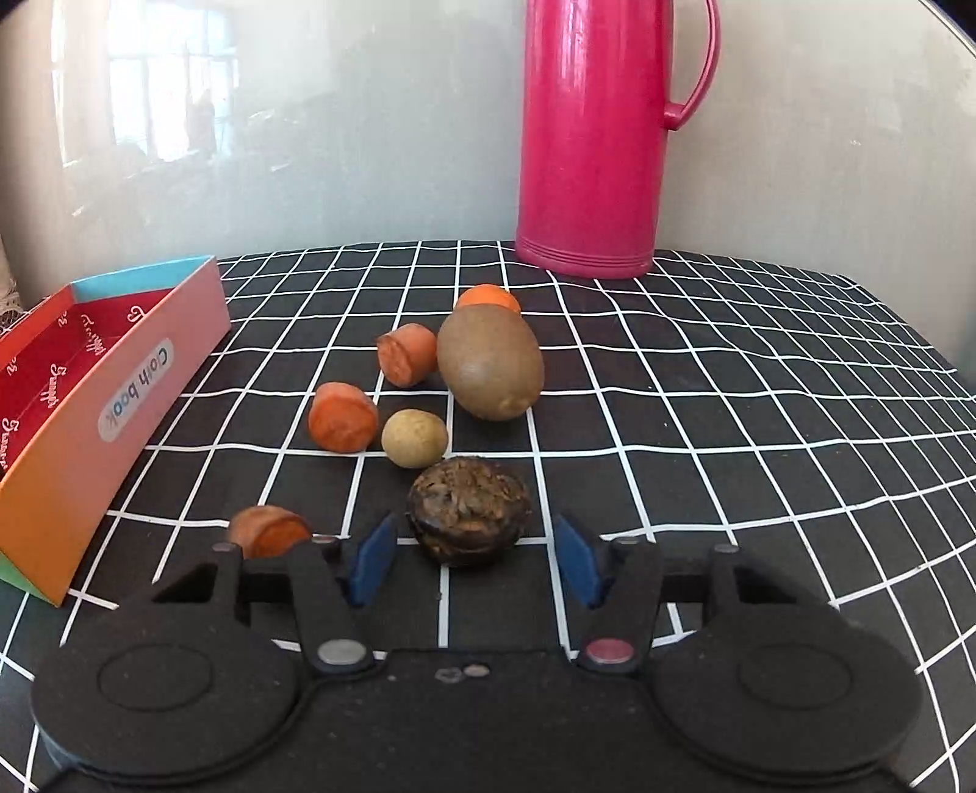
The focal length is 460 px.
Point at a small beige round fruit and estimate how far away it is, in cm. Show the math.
Position in the image: (415, 438)
Endpoints: (380, 435), (448, 443)
Apparent size = √((448 - 380)² + (443 - 435)²) = 68 px
Real size ≈ 2.8 cm
Depth = focal length · real size / apparent size = 460 · 2.8 / 68 = 18.9 cm
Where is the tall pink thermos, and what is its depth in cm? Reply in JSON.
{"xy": [595, 135], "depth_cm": 30.0}
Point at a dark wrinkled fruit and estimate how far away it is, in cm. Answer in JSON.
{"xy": [468, 510], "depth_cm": 12.9}
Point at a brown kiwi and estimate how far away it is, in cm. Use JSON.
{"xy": [490, 363], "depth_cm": 19.4}
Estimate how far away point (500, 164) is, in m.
0.41
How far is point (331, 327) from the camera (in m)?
0.29
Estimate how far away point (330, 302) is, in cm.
32.0
